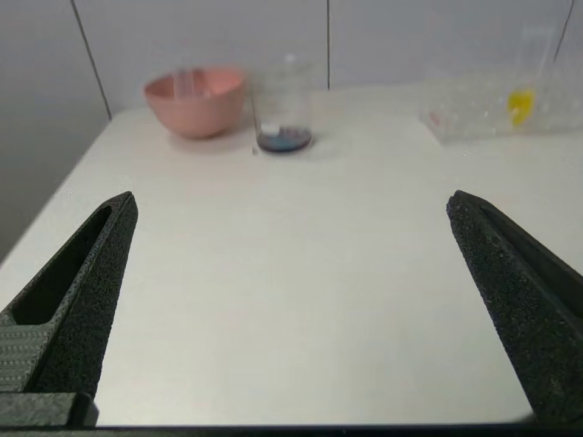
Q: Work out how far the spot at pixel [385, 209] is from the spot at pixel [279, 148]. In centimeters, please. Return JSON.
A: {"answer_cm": 16.8}
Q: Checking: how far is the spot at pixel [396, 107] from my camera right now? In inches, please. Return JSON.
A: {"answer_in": 24.3}
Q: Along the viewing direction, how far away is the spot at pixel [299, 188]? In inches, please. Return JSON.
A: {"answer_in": 17.9}
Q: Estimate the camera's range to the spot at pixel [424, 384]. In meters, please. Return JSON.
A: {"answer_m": 0.261}
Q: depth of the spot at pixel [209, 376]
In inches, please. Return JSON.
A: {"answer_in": 10.7}
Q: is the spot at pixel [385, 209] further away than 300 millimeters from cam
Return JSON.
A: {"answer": true}
